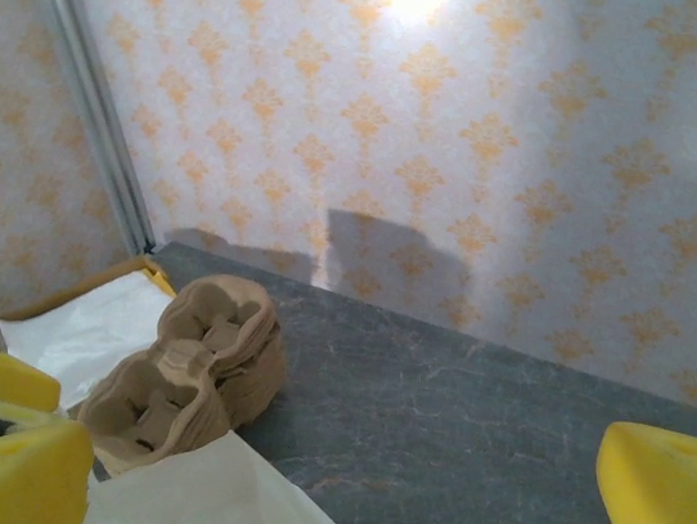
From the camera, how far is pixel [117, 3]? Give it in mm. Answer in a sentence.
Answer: From where the picture was taken, pixel [117, 3] is about 643 mm away.
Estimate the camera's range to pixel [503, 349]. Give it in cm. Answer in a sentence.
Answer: The camera sees pixel [503, 349] at a depth of 67.2 cm.
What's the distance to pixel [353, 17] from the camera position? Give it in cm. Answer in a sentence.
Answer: The camera is separated from pixel [353, 17] by 52.0 cm.
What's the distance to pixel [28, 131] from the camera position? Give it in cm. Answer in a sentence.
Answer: Along the camera's viewing axis, pixel [28, 131] is 67.9 cm out.
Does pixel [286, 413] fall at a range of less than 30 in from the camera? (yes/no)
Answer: yes
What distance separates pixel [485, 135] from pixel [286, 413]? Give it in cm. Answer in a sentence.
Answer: The estimated distance from pixel [286, 413] to pixel [485, 135] is 39.0 cm.
